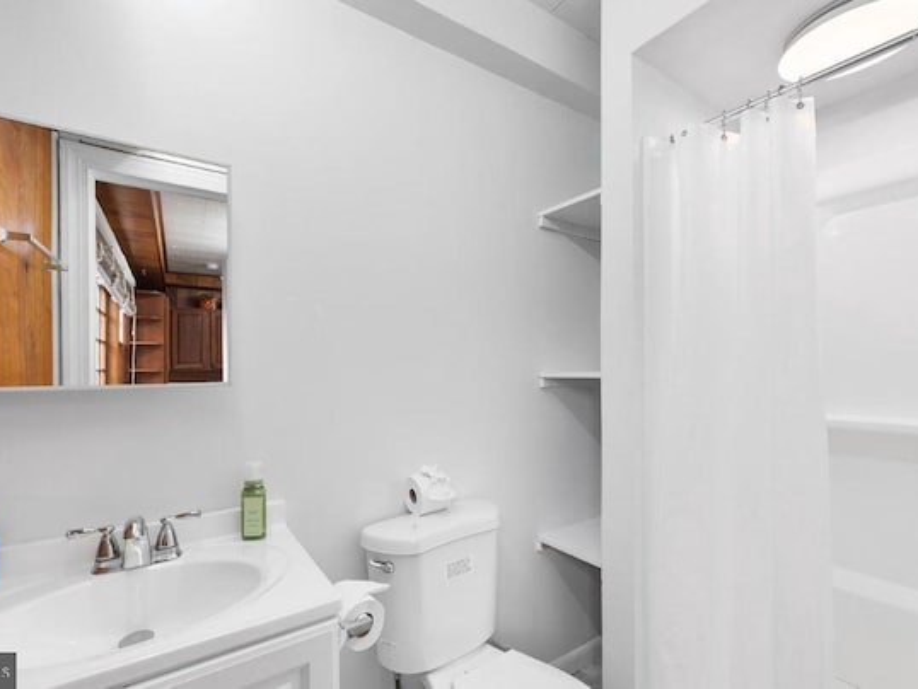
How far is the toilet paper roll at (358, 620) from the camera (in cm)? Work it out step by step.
Endpoints: (361, 580), (361, 651)
Real span ≈ 15.8 cm
Span in the image = 651 - 580 = 71 px
Focal length ≈ 460 px
Depth = focal length * real span / span in the image = 460 * 15.8 / 71 = 102.4 cm
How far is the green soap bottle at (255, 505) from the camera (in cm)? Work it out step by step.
Endpoints: (253, 461), (253, 540)
Real span ≈ 20.0 cm
Span in the image = 540 - 461 = 79 px
Depth = focal length * real span / span in the image = 460 * 20.0 / 79 = 116.5 cm
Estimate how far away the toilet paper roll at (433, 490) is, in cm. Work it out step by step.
Endpoints: (406, 493), (456, 493)
Real span ≈ 16.1 cm
Span in the image = 456 - 406 = 50 px
Depth = focal length * real span / span in the image = 460 * 16.1 / 50 = 148.1 cm
